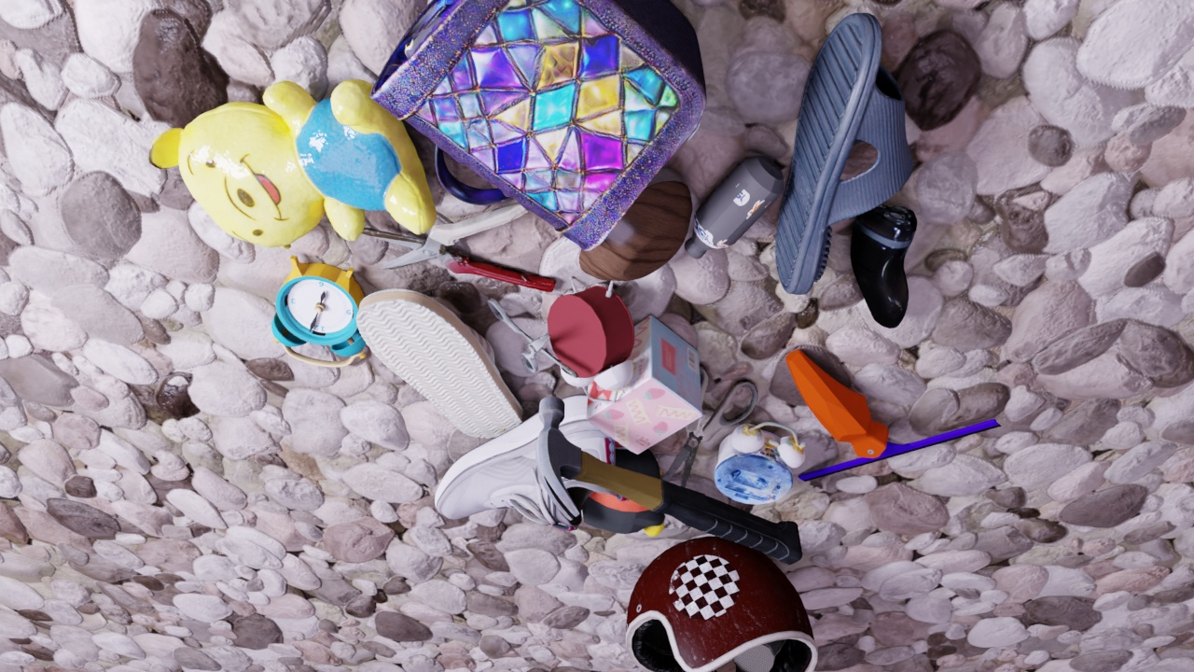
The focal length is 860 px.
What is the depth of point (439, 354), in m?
0.89
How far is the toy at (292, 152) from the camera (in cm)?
74.2
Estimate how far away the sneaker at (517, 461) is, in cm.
97.4
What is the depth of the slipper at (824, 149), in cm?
70.9
